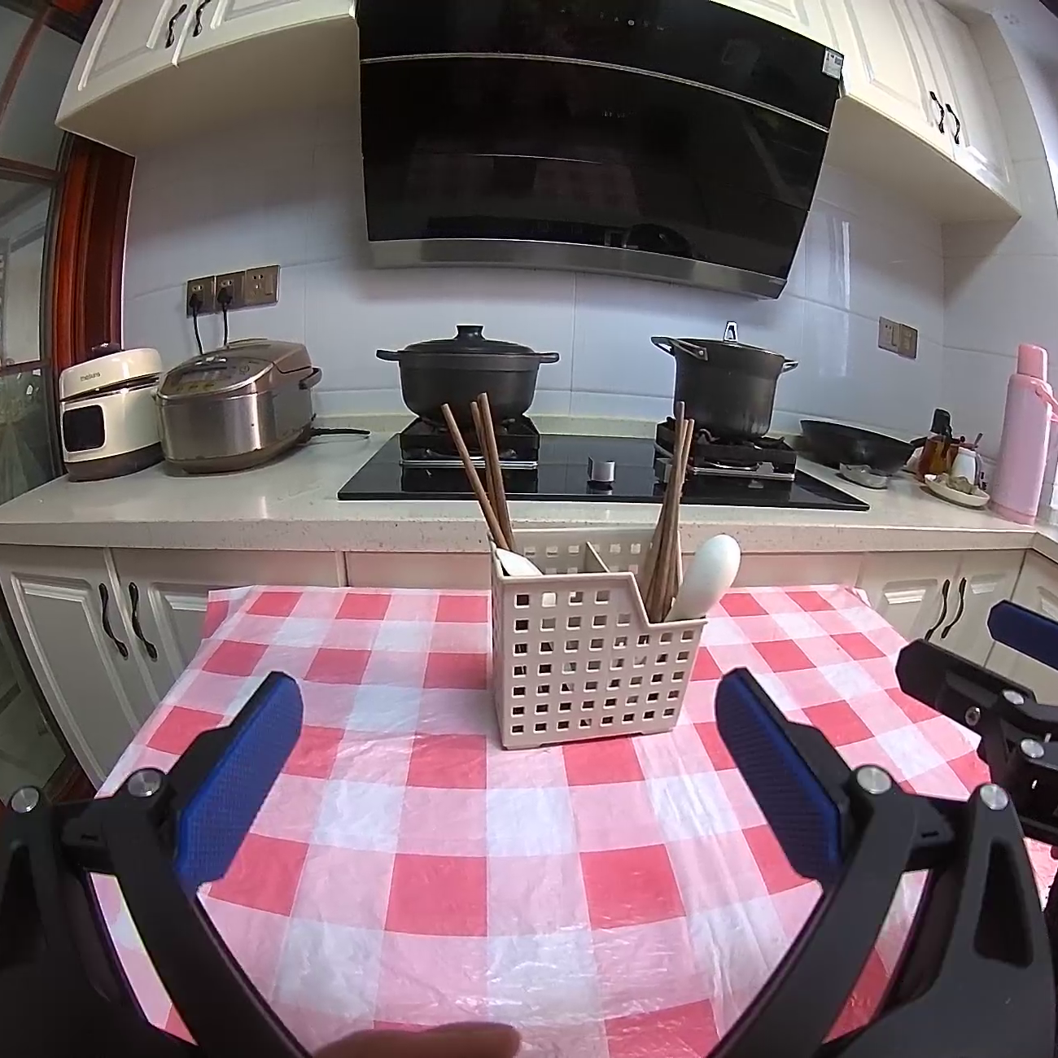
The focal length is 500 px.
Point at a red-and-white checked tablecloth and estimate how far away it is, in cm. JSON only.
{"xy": [479, 854], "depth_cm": 26.5}
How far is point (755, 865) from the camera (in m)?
0.241
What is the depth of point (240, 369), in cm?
70.9
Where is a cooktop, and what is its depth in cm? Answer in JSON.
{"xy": [592, 476], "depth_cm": 67.2}
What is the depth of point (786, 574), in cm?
61.3
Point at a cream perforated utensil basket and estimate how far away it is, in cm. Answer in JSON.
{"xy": [596, 652], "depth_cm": 32.9}
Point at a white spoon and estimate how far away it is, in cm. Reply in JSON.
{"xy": [515, 561], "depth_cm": 32.9}
